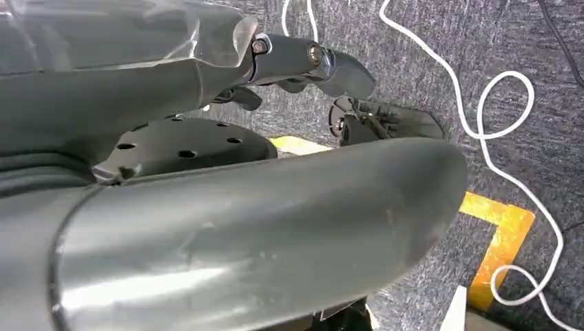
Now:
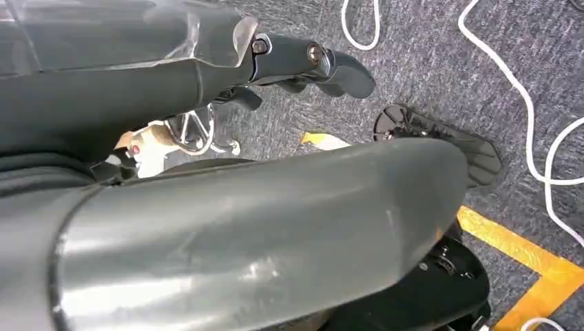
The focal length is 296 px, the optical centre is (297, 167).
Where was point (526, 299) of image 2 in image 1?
[490, 251]
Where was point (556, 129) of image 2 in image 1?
[479, 91]
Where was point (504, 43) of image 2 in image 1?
[421, 26]
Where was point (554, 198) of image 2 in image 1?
[490, 152]
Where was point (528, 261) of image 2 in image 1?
[484, 214]
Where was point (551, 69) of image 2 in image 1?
[462, 42]
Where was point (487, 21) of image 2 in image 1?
[404, 10]
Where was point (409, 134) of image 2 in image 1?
[359, 120]
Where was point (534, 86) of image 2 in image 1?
[453, 58]
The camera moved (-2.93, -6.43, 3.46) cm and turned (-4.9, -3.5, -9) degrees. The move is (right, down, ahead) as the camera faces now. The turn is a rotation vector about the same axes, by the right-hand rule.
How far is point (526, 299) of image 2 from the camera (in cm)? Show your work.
Match in image 1: (490, 251)
Lens distortion: small
With the camera's turn undone = (490, 251) rotated by (4.9, 3.5, 9) degrees = (497, 258)
Shift in y = 258 - 299 = -41 px
Pixels from centre = 258 - 167 = 91 px
Depth = (focal length * move down - pixels from centre * move ahead) / shift = (296 * (-6.43) - 91 * 3.46) / (-41) = (-1903.28 - 314.86) / (-41) = -2218.14 / (-41) = 54.1 cm
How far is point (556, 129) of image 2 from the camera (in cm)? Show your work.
Match in image 1: (479, 91)
Lens distortion: small
With the camera's turn undone = (479, 91) rotated by (4.9, 3.5, 9) degrees = (522, 93)
Shift in y = 93 - 129 = -36 px
Pixels from centre = 93 - 167 = -74 px
Depth = (focal length * move down - pixels from centre * move ahead) / shift = (296 * (-6.43) - (-74) * 3.46) / (-36) = (-1903.28 - (-256.04)) / (-36) = -1647.24 / (-36) = 45.8 cm
